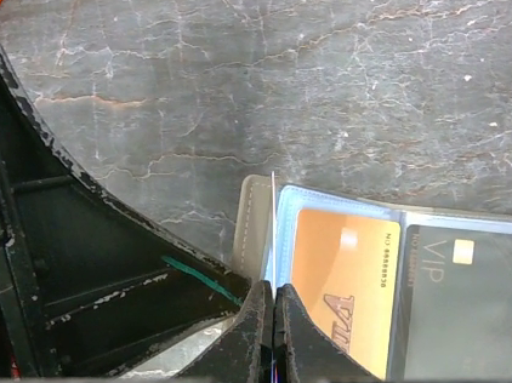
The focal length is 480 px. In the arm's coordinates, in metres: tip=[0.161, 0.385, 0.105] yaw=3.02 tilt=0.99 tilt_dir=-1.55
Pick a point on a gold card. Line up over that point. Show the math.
Gold card: pixel (346, 253)
Spot straight below the gripper: (309, 291)
Error right in the picture ≈ 0.017 m
Error up in the picture ≈ 0.017 m
Picture right, in the arm's axes = (cos(yaw), sin(yaw)) = (cos(3.02), sin(3.02)) = (-0.993, 0.121)
Picture up, in the arm's axes = (-sin(yaw), cos(yaw)) = (-0.121, -0.993)
Move = error right × picture right + error up × picture up = 0.017 × (-0.993, 0.121) + 0.017 × (-0.121, -0.993) = (-0.019, -0.015) m
Goal = tip + move = (0.161, 0.385) + (-0.019, -0.015) = (0.142, 0.370) m
Distance to move = √((-0.019)² + (-0.015)²) = 0.024 m
Lined up to begin with (within 0.02 m)? 0.024 ≥ 0.02, so no
